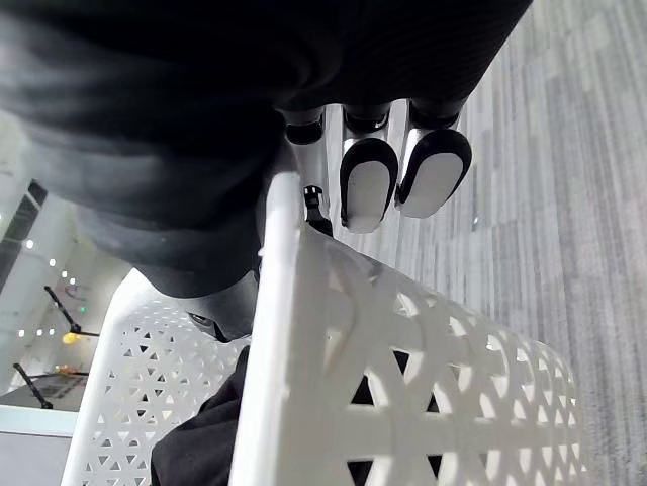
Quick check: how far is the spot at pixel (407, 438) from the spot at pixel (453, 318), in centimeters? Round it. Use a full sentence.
In the real scene, the spot at pixel (407, 438) and the spot at pixel (453, 318) are separated by 4 centimetres, point to point.
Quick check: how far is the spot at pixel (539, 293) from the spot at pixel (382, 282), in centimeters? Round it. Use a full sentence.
In the real scene, the spot at pixel (539, 293) and the spot at pixel (382, 282) are separated by 68 centimetres, point to point.
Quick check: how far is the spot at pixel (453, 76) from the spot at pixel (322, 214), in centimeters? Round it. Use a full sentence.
In the real scene, the spot at pixel (453, 76) and the spot at pixel (322, 214) are separated by 7 centimetres, point to point.
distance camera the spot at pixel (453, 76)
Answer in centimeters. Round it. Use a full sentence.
Looking through the camera, the spot at pixel (453, 76) is about 7 centimetres away.
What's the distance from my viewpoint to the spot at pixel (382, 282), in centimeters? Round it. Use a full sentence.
Along the camera's viewing axis, the spot at pixel (382, 282) is 8 centimetres out.
